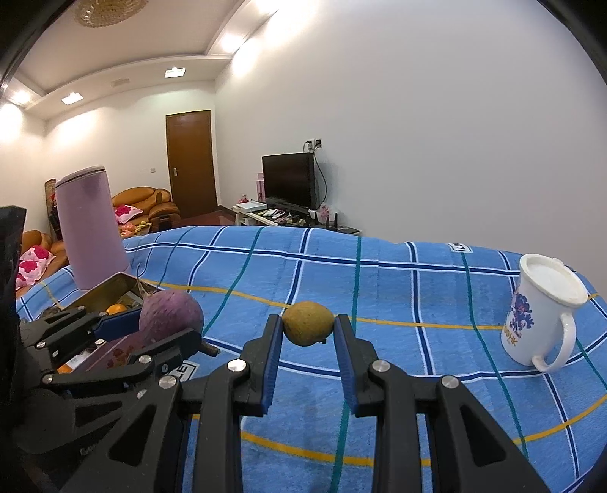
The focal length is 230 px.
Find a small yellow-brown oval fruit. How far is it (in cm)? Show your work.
Position in the image: (306, 321)
Endpoints: (305, 301), (311, 345)
Size in the image = sqrt((311 - 305)^2 + (345 - 301)^2) = 44 px
True size: about 2.4 cm
Depth = focal length * true size / size in the image = 230 * 2.4 / 44 = 12.5 cm
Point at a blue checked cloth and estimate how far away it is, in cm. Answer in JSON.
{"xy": [416, 302], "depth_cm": 26.0}
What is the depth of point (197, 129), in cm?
349.1
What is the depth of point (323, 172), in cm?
171.9
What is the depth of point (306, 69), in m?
1.475
